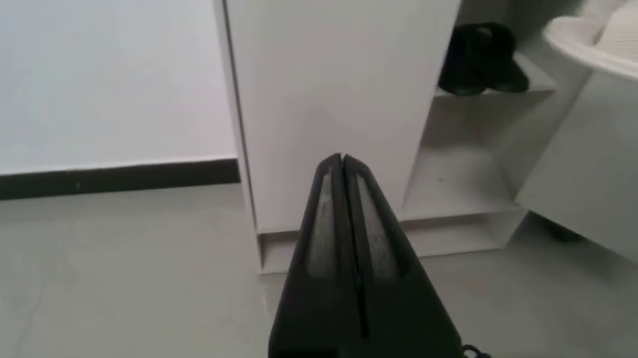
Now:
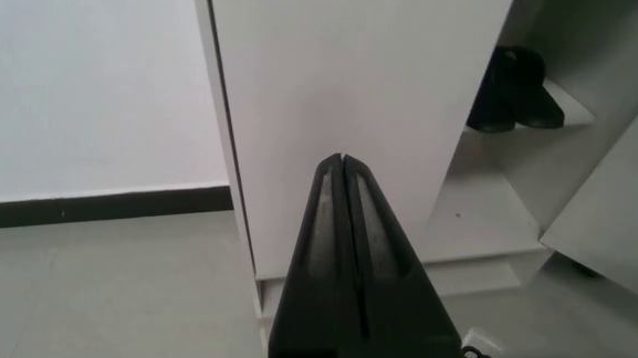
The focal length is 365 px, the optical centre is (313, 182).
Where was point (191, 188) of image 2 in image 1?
[197, 161]
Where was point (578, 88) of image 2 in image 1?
[544, 59]
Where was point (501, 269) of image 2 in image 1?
[482, 231]
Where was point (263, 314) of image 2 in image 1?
[264, 270]
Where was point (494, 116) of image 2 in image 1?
[467, 81]
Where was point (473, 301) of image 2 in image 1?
[457, 260]
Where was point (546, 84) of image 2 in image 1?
[516, 56]
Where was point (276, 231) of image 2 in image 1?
[277, 182]
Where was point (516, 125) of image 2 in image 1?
[487, 89]
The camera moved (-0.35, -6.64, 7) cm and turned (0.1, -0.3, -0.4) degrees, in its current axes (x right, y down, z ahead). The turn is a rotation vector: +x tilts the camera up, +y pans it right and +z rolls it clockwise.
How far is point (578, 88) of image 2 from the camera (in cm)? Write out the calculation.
Same point in image 1: (544, 59)
Lens distortion: small
With the camera's turn undone = (544, 59) rotated by (-0.1, 0.3, 0.4) degrees = (547, 61)
Parallax in x = 547 - 578 = -31 px
Pixels from centre = 547 - 313 = 234 px
Depth = (focal length * move right - pixels from centre * move ahead) / parallax = (365 * (-0.35) - 234 * 7) / (-31) = (-127.75 - 1638) / (-31) = -1765.75 / (-31) = 57.0 cm
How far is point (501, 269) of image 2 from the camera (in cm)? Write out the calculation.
Same point in image 1: (482, 231)
Lens distortion: small
With the camera's turn undone = (482, 231) rotated by (-0.1, 0.3, 0.4) degrees = (484, 233)
Parallax in y = 233 - 269 = -36 px
Pixels from centre = 233 - 182 = 51 px
Depth = (focal length * move down - pixels from centre * move ahead) / parallax = (365 * (-6.64) - 51 * 7) / (-36) = (-2423.6 - 357) / (-36) = -2780.6 / (-36) = 77.2 cm
